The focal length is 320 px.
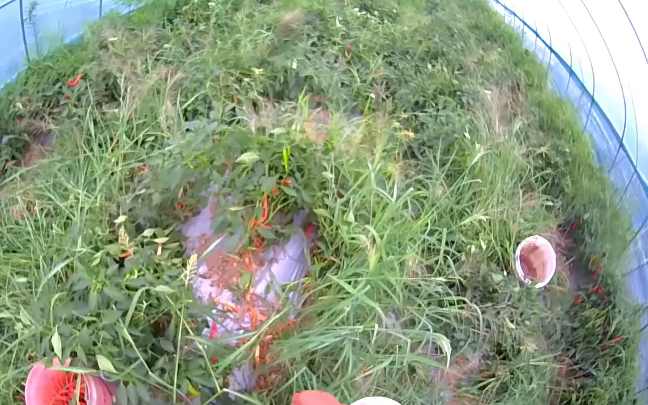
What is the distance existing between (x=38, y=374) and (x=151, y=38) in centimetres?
219.3

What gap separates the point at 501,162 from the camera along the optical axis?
69.68 inches

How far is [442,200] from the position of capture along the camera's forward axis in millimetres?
1607

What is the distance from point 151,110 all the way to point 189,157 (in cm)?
63.4

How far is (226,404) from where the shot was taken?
1.053 metres

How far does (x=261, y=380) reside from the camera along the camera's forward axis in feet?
3.920

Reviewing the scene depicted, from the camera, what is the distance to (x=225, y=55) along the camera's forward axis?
80.36 inches

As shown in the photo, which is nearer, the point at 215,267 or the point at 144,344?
the point at 144,344

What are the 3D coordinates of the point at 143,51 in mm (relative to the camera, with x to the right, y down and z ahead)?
(-1130, -1025, 1691)

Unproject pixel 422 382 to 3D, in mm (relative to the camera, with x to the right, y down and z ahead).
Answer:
(512, 838, 1310)

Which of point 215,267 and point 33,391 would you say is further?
point 215,267

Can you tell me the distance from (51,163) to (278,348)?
1.607 metres

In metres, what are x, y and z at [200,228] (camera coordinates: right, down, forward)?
(-0.616, 0.131, 1.514)

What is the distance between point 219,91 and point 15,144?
1463 mm

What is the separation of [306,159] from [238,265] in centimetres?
58.8

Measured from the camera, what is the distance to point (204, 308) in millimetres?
1024

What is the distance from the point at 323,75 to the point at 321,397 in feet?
6.393

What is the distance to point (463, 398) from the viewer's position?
1.257 m

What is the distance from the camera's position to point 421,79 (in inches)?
95.86

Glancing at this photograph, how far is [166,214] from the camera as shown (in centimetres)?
142.7
